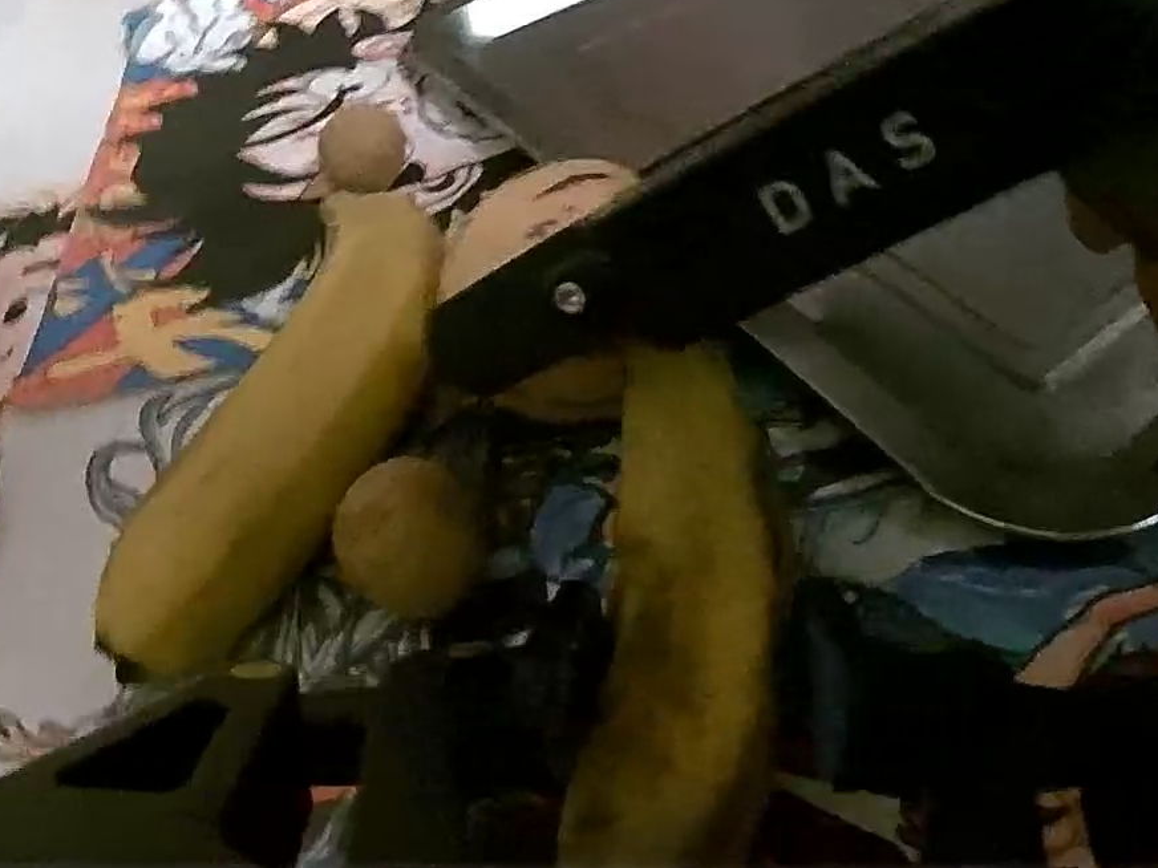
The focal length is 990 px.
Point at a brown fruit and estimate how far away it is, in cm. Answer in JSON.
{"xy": [408, 535], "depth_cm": 16.0}
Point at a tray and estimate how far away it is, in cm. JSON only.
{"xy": [687, 37], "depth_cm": 33.0}
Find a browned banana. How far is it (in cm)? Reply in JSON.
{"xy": [687, 595], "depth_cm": 13.3}
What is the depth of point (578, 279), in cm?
13.8
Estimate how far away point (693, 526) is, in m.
0.139
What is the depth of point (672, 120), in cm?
29.2
